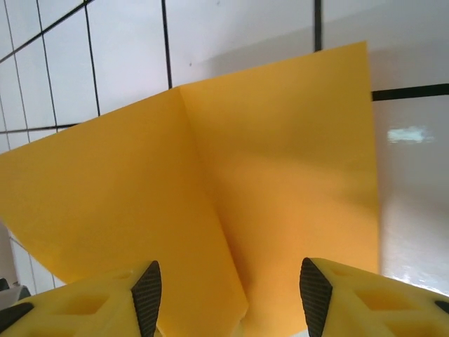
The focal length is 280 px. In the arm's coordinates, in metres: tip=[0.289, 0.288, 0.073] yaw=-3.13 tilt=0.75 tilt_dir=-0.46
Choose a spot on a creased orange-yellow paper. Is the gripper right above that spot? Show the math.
Creased orange-yellow paper: at (256, 157)
Where the gripper would land: (306, 225)
Gap right in the picture: about -0.028 m
Gap up in the picture: about 0.033 m
Picture right, in the arm's axes = (cos(yaw), sin(yaw)) = (cos(-3.13), sin(-3.13)) = (-1.000, -0.012)
Picture up, in the arm's axes = (-sin(yaw), cos(yaw)) = (0.012, -1.000)
Move = gap right * picture right + gap up * picture up = -0.028 * (-1.000, -0.012) + 0.033 * (0.012, -1.000) = (0.028, -0.033) m
Target = tip + move = (0.289, 0.288) + (0.028, -0.033) = (0.317, 0.255) m
Length of the move = sqrt(0.028^2 + (-0.033)^2) = 0.043 m
Lined up (within 0.02 m)? 0.043 >= 0.02, so no
